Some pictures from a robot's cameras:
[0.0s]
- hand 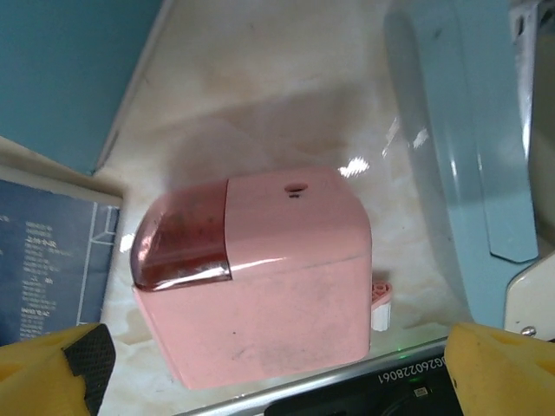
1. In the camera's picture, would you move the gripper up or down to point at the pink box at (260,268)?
up
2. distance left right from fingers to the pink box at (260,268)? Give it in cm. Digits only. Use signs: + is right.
-0.6
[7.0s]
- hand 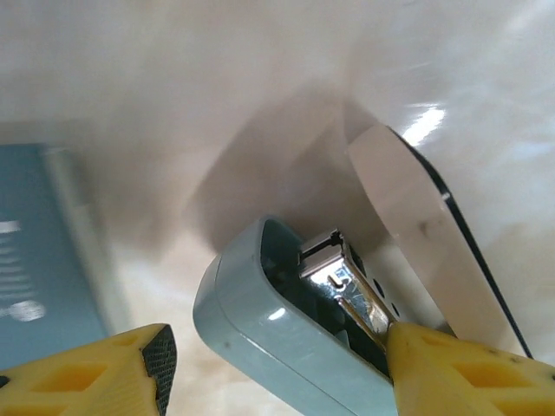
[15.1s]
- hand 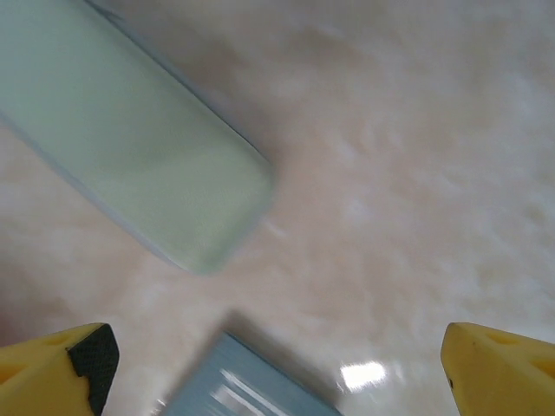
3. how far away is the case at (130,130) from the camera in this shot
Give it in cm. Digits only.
16.0
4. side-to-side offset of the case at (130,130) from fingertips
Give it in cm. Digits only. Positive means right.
-6.9
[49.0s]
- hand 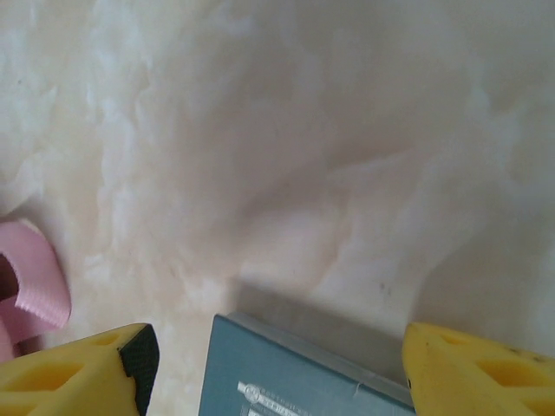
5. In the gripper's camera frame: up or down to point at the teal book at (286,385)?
down
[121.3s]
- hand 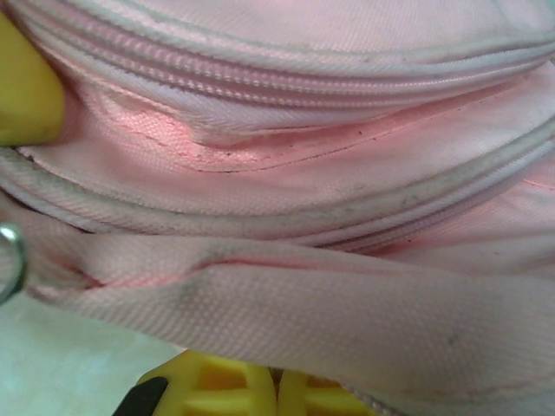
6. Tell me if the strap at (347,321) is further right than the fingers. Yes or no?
yes
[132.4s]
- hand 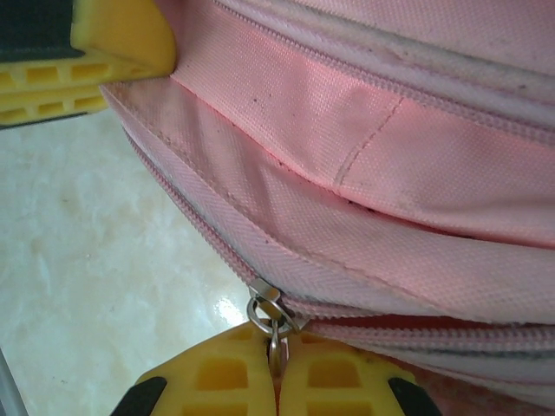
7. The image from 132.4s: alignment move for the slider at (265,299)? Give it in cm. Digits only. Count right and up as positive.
[-0.4, 2.1]
